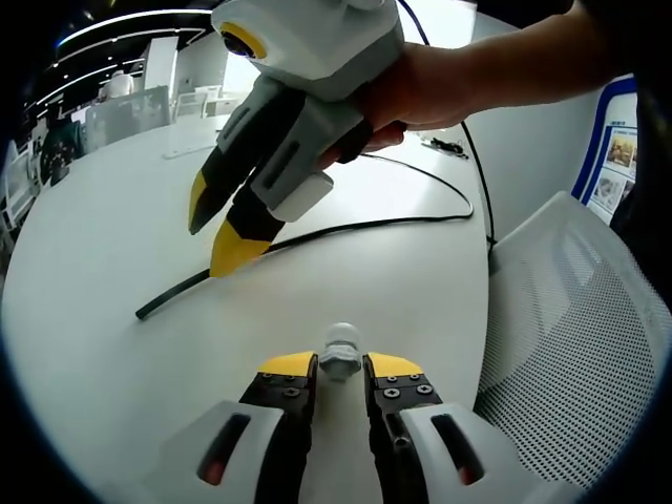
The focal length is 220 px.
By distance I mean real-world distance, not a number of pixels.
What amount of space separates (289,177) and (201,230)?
0.148 m

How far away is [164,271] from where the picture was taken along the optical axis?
145 millimetres

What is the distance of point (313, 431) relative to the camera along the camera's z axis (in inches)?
3.65

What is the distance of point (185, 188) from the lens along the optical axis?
25.0cm

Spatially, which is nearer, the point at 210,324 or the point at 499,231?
the point at 210,324

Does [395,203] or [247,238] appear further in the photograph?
[395,203]

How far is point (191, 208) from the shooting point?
13.3 cm

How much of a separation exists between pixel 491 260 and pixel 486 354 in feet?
0.665

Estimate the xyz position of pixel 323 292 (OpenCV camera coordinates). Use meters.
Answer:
(-0.012, 0.029, 0.172)

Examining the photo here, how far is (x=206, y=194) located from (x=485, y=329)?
26.2 cm

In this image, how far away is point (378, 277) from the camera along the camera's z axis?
199mm

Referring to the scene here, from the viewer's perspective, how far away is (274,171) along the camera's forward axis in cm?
10.3

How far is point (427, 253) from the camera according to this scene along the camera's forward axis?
0.812ft

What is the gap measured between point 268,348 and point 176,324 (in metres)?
0.068

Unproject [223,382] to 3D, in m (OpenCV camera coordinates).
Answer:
(-0.068, 0.074, 0.100)

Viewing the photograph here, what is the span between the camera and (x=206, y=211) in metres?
0.137

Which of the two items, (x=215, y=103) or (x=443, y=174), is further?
(x=215, y=103)

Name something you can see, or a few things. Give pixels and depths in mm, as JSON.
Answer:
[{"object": "gland", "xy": [340, 344], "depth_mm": 124}]
